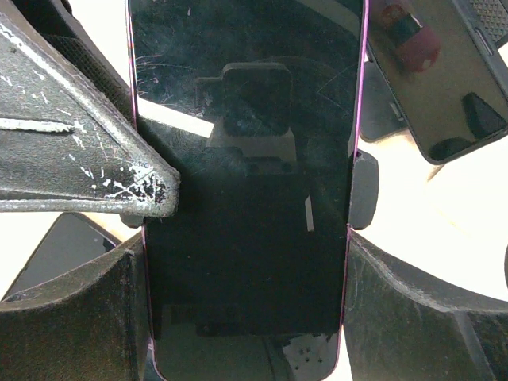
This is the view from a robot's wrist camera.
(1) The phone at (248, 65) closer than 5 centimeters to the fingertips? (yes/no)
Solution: No
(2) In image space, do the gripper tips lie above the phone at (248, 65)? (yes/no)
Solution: No
